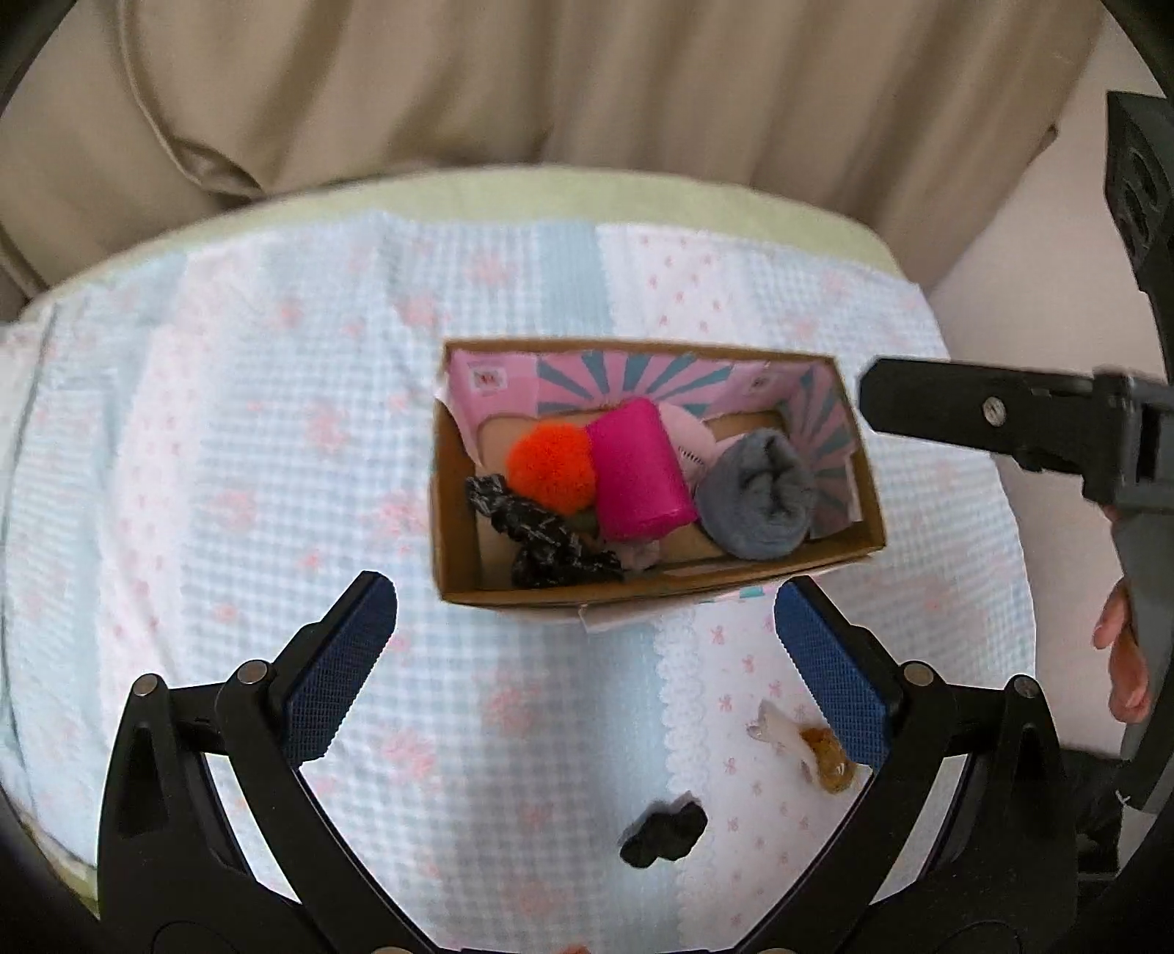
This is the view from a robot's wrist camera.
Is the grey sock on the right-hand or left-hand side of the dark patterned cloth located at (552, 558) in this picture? right
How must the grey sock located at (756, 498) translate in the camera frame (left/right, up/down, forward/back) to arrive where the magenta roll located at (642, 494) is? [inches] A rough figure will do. left: 3 in, then up: 0 in, then forward: 1 in
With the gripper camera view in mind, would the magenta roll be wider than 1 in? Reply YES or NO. YES
